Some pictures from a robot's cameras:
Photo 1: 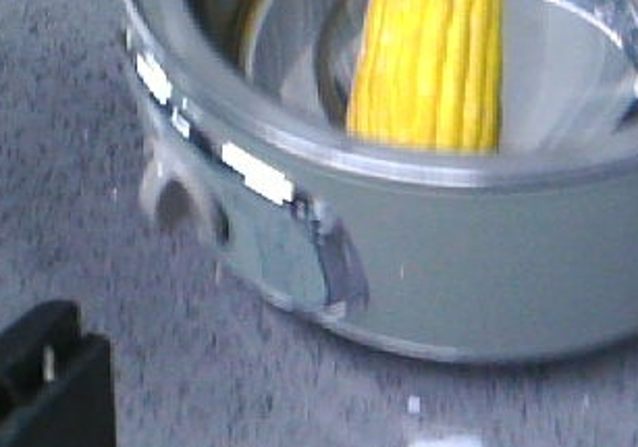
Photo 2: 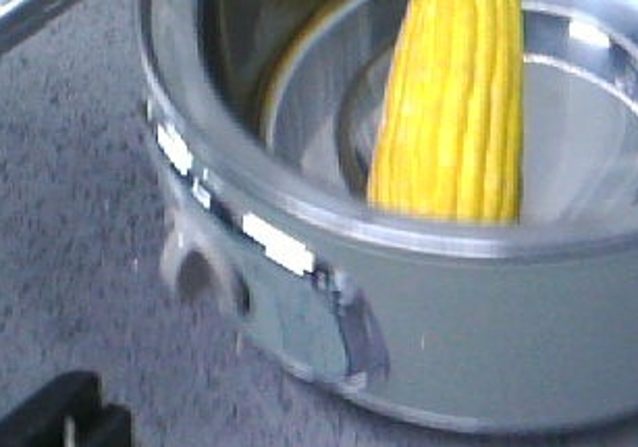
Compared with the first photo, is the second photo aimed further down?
no
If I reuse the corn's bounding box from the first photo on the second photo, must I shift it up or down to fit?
down
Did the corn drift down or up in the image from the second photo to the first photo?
up
